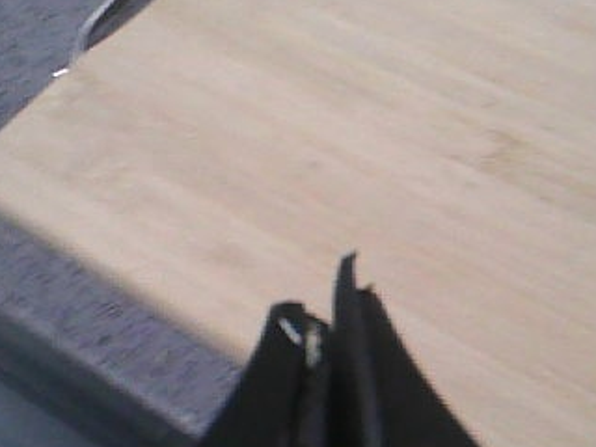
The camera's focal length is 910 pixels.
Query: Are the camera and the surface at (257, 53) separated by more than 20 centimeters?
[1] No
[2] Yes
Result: 2
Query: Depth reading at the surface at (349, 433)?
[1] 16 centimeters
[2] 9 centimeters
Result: 2
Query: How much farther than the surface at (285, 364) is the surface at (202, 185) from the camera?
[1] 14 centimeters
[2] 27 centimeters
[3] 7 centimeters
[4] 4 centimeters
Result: 2
